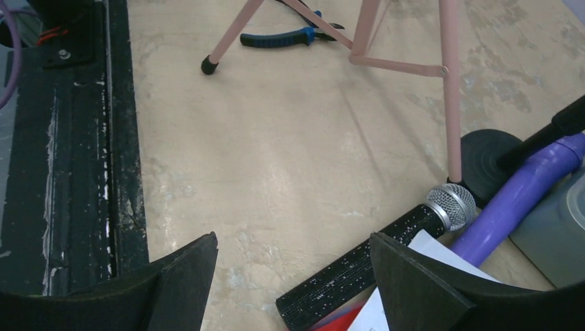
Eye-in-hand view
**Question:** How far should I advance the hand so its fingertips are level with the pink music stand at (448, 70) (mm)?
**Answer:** 172

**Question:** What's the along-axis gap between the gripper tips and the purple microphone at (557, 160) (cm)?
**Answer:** 15.1

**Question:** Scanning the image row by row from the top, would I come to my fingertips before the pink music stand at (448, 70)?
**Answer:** no

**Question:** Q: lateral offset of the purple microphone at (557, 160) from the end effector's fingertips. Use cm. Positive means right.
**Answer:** 28.0

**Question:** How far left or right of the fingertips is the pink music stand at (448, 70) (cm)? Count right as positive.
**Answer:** 14.0

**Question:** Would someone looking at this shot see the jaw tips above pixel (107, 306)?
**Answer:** yes

